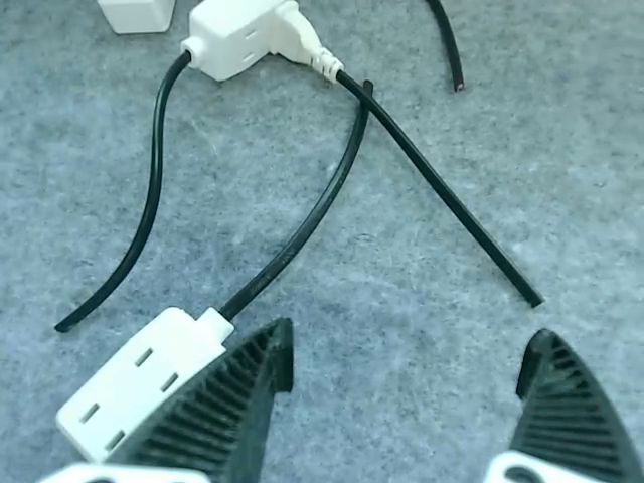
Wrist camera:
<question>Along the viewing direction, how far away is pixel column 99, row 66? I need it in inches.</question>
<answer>Around 9.0 inches.</answer>
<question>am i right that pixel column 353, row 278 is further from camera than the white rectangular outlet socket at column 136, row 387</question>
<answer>Yes</answer>
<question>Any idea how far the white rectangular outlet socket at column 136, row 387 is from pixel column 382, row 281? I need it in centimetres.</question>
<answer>Just about 9.1 centimetres.</answer>
